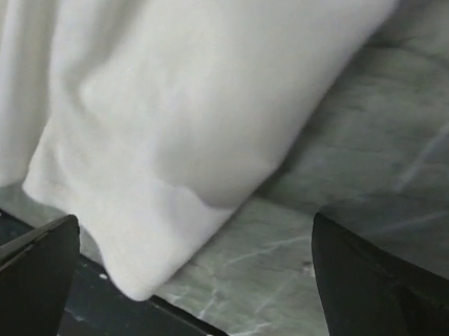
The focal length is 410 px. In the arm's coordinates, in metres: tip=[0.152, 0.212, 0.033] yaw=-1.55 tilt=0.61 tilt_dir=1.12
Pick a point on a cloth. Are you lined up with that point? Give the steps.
Cloth: pixel (135, 71)
Where the gripper would land if lowered straight down: (214, 205)
Gap right in the image ≈ -0.035 m
Gap up in the image ≈ 0.046 m
Image right, in the arm's axes = (cos(yaw), sin(yaw)) = (cos(-1.55), sin(-1.55)) = (0.021, -1.000)
Image up, in the arm's axes = (-sin(yaw), cos(yaw)) = (1.000, 0.021)
Move = gap right × image right + gap up × image up = -0.035 × (0.021, -1.000) + 0.046 × (1.000, 0.021) = (0.045, 0.036) m
Target = tip + move = (0.152, 0.212) + (0.045, 0.036) = (0.197, 0.248) m
Distance to move = √(0.045² + 0.036²) = 0.058 m
Lined up (within 0.02 m)? 0.058 ≥ 0.02, so no
